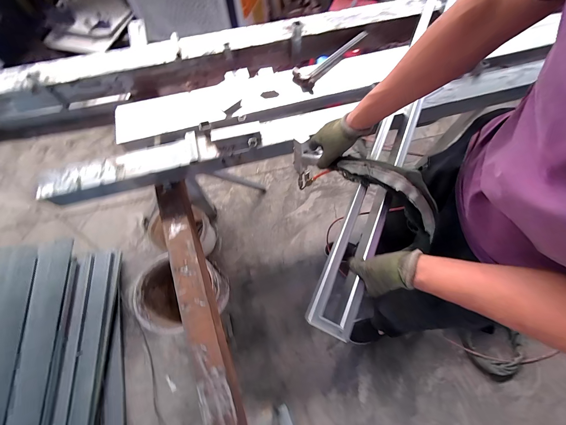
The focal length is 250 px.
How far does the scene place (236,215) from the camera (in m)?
1.458

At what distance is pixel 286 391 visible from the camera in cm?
112.2

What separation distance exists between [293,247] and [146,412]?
1.013m

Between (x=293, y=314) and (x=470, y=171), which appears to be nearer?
(x=470, y=171)

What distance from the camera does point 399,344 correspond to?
4.066 ft

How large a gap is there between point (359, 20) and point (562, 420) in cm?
184.0

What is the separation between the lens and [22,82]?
2.605 ft

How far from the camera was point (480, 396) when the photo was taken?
3.642ft

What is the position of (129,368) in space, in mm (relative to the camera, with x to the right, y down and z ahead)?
(-738, 752, 1196)

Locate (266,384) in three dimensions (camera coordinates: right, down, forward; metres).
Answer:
(-0.075, 0.772, 1.118)

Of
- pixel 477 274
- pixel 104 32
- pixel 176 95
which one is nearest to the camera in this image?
pixel 477 274

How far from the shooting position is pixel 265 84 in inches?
33.57

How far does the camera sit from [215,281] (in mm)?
999

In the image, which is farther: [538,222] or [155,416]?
[155,416]

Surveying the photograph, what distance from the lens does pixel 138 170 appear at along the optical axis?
0.701 m

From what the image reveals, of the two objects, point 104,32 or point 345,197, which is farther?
point 104,32

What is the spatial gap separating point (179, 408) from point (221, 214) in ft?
3.107

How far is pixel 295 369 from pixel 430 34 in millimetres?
1285

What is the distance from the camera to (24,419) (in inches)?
59.35

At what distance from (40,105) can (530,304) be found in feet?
4.573

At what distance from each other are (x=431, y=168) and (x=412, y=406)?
1.120m

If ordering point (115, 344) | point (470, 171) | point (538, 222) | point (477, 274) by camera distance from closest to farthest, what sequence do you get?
1. point (538, 222)
2. point (477, 274)
3. point (470, 171)
4. point (115, 344)

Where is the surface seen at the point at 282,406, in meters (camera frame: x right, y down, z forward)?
(-0.002, 0.862, 1.107)
